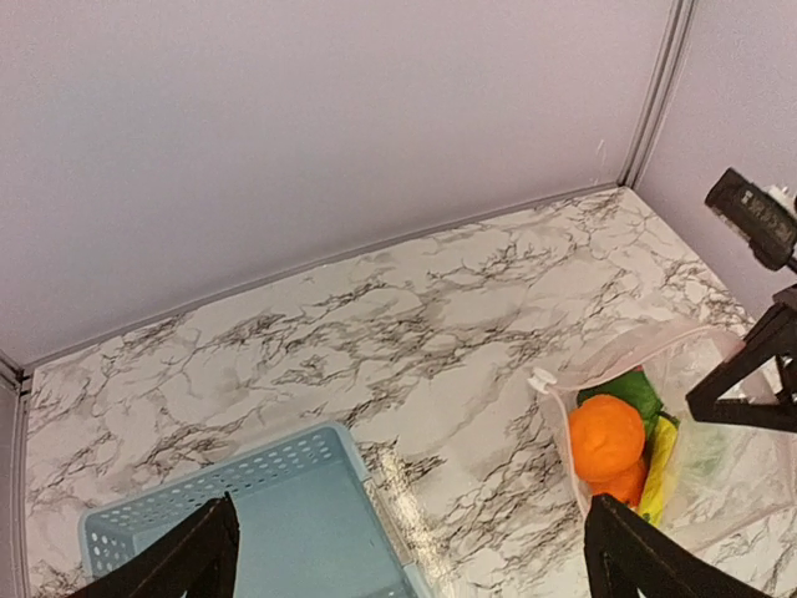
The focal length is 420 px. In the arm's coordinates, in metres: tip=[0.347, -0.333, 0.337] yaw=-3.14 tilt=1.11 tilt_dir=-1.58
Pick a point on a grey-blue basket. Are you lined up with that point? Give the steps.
Grey-blue basket: pixel (314, 538)
Where the gripper would land if lowered straight down: (408, 573)
Gap right in the image ≈ -0.092 m
Gap up in the image ≈ 0.036 m
Image right, in the arm's axes = (cos(yaw), sin(yaw)) = (cos(-3.14), sin(-3.14)) = (-1.000, -0.002)
Image up, in the arm's axes = (-sin(yaw), cos(yaw)) = (0.002, -1.000)
Move = gap right * image right + gap up * image up = -0.092 * (-1.000, -0.002) + 0.036 * (0.002, -1.000) = (0.092, -0.036) m
Target = tip + move = (0.347, -0.333) + (0.092, -0.036) = (0.439, -0.369) m
Length of the move = sqrt(0.092^2 + (-0.036)^2) = 0.099 m
Lined up (within 0.02 m)? 0.099 >= 0.02, so no
